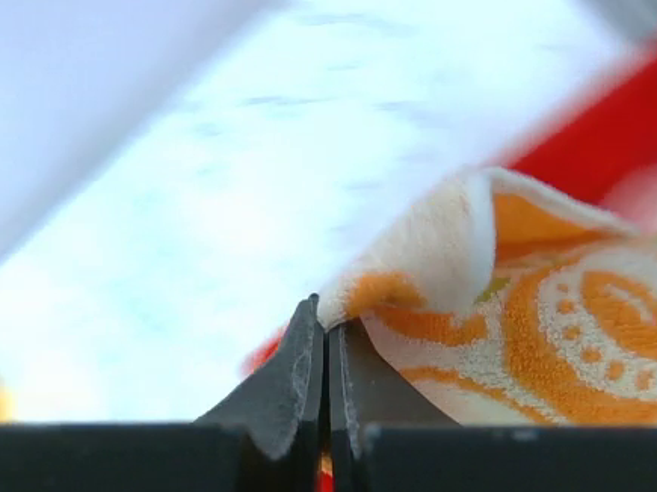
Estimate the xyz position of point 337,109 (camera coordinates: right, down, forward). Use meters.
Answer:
(0.009, -0.132, 0.568)

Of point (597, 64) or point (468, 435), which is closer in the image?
point (468, 435)

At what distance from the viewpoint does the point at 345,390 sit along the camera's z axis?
0.089 m

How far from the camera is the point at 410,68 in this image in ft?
1.764

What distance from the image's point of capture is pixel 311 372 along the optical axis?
0.317ft

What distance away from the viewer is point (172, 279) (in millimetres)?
632

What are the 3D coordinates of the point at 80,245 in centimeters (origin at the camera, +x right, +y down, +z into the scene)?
(-29.9, -0.1, 71.4)

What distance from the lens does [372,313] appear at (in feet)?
0.444

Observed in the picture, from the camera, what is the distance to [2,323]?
761 millimetres

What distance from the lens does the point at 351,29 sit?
57.9 centimetres

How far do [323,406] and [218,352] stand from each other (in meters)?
0.515

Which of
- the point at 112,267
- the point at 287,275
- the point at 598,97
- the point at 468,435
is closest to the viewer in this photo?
the point at 468,435

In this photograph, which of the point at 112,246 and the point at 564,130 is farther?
the point at 112,246

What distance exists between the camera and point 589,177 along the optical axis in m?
0.414

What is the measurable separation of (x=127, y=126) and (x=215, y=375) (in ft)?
1.002

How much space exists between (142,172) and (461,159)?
1.242ft

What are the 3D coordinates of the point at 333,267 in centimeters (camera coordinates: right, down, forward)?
(0.4, 2.0, 53.9)

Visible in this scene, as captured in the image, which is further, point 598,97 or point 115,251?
point 115,251

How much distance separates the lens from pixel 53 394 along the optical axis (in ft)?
2.261

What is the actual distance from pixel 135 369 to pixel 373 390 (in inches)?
23.47

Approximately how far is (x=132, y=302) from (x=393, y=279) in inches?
22.62

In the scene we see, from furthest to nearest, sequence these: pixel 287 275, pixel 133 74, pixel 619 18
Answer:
1. pixel 133 74
2. pixel 287 275
3. pixel 619 18

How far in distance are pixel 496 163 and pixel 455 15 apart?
0.149 meters
